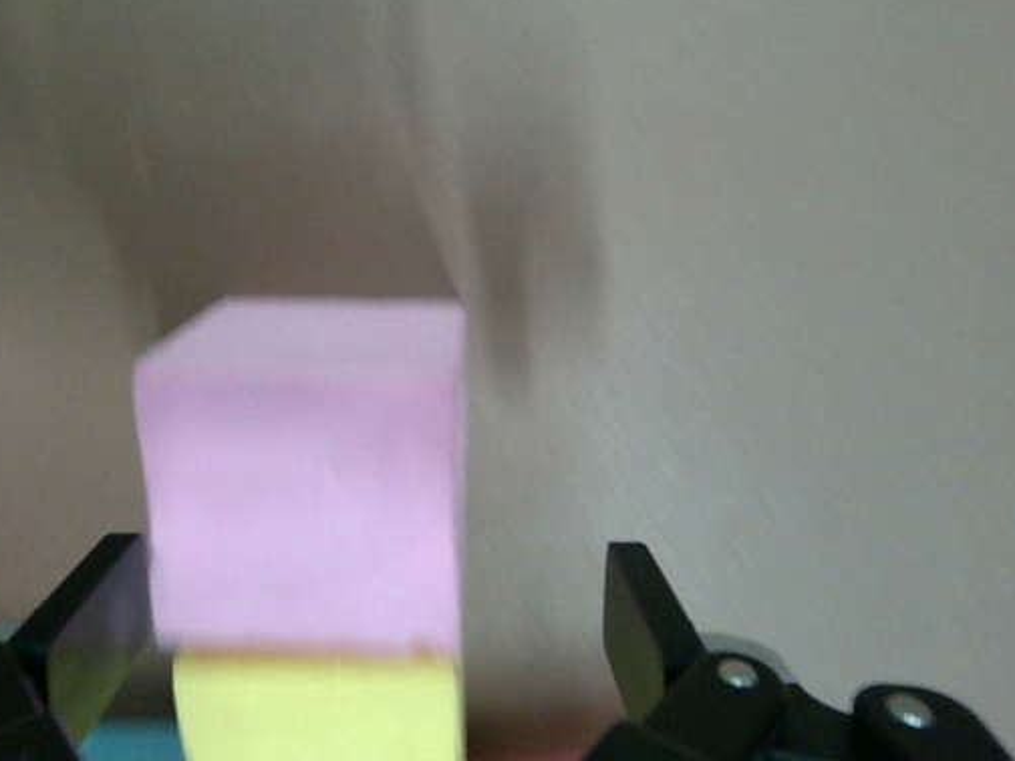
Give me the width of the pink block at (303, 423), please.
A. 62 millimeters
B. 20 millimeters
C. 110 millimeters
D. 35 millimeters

A

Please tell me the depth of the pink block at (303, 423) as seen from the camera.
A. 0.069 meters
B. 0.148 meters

B

